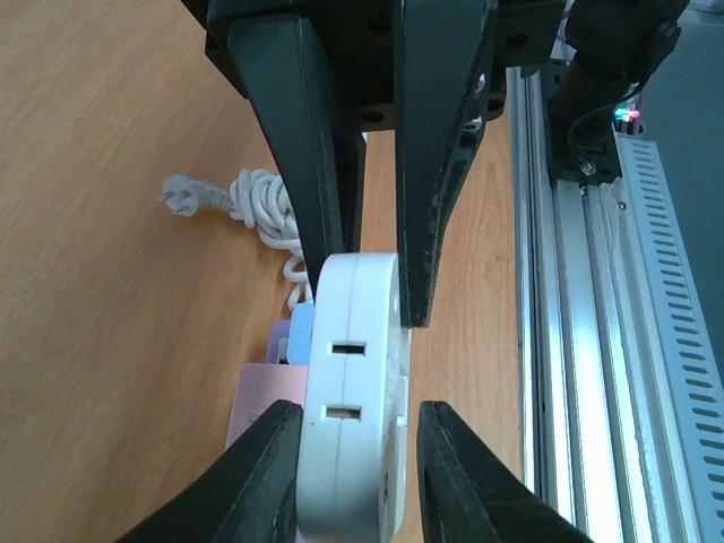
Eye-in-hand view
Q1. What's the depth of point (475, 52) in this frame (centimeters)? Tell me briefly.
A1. The camera sees point (475, 52) at a depth of 10 cm.

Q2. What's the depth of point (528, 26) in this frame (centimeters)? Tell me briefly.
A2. The camera sees point (528, 26) at a depth of 12 cm.

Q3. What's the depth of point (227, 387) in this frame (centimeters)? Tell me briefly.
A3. The camera sees point (227, 387) at a depth of 31 cm.

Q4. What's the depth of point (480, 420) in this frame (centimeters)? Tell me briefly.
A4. The camera sees point (480, 420) at a depth of 31 cm.

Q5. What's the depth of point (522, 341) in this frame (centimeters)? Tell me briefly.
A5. The camera sees point (522, 341) at a depth of 35 cm.

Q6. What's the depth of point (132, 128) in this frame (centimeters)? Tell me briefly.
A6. The camera sees point (132, 128) at a depth of 44 cm.

